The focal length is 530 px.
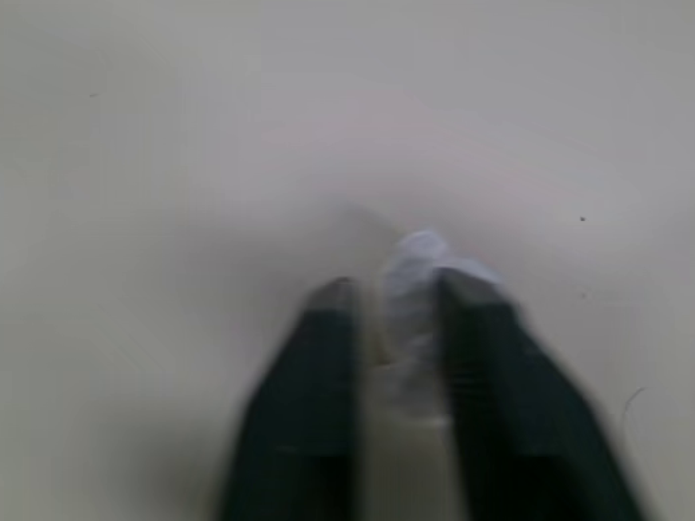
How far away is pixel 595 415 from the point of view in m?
0.07

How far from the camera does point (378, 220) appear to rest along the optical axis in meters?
0.13

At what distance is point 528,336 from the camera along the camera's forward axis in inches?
3.02

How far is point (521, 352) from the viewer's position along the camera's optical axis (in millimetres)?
72

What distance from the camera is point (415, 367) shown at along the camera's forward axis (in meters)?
0.10

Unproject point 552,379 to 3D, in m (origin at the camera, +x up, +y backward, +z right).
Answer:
(-0.016, -0.069, 0.027)

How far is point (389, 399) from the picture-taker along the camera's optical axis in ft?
0.30

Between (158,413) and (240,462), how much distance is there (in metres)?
0.03

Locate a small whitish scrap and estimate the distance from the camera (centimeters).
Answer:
[417, 264], 10.4 centimeters

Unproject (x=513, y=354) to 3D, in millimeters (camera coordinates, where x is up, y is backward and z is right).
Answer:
(-13, -71, 22)

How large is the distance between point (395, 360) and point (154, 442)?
0.140 feet

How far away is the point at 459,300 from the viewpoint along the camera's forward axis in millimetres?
82

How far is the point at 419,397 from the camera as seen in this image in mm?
93
